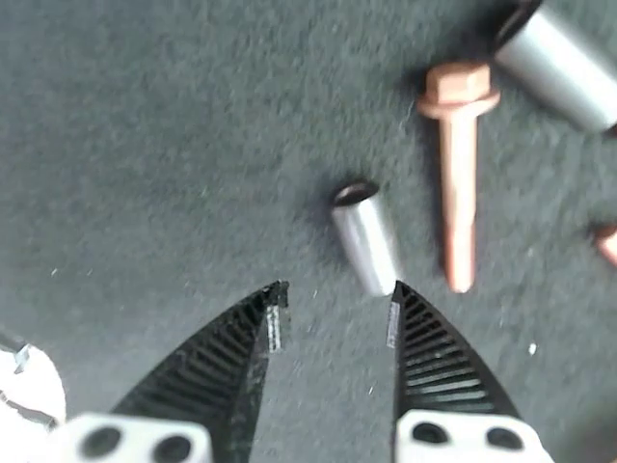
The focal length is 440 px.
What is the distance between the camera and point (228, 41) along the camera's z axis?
0.126 meters

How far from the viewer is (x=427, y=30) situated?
4.86 inches

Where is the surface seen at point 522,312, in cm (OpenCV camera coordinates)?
(8.6, 3.4, 17.4)

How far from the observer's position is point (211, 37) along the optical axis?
126mm

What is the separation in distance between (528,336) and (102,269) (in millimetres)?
173

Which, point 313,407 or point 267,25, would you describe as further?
point 313,407

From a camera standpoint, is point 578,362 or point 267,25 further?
point 578,362

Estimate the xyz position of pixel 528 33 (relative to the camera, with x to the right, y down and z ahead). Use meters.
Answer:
(0.062, -0.053, 0.122)

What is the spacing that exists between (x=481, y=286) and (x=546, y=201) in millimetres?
40

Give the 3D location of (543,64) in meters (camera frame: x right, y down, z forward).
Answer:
(0.068, -0.046, 0.125)

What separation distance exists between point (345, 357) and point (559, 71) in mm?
131

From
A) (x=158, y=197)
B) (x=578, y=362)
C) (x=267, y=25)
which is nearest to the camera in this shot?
(x=267, y=25)

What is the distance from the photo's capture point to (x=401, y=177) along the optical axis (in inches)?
5.73

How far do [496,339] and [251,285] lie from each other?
104 mm

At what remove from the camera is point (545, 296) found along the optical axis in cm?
17.0

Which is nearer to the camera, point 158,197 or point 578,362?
point 158,197

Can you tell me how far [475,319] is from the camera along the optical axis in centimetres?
17.7

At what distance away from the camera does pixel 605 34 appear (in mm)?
122

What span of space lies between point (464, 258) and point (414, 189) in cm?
3.3

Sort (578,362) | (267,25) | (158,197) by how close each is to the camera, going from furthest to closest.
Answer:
(578,362) > (158,197) > (267,25)

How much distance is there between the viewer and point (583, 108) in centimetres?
13.1

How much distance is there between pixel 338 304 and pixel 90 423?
11.1 centimetres

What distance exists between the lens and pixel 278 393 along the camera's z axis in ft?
0.658
